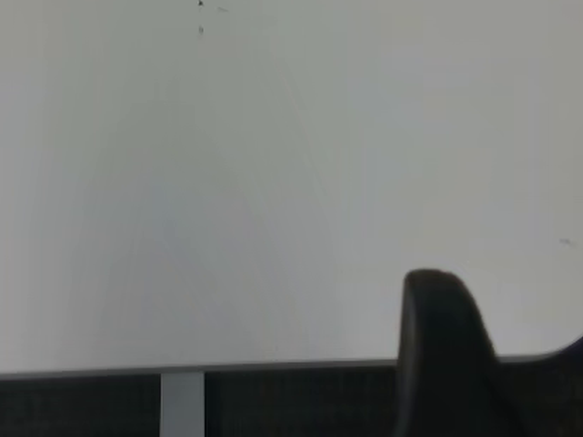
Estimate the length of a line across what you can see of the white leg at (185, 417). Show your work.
True span ≈ 6.2 cm
Opposite edges: (161, 417), (203, 417)
Span in the image = 203 - 161 = 42 px
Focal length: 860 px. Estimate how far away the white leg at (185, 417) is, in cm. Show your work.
Depth = focal length · true span / span in the image = 860 · 6.2 / 42 = 127.0 cm
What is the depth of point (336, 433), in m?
1.257
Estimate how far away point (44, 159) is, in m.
0.529
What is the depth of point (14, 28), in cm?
57.2
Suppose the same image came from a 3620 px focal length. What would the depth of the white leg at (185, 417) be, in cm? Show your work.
Depth = focal length · true span / span in the image = 3620 · 6.2 / 42 = 534.4 cm
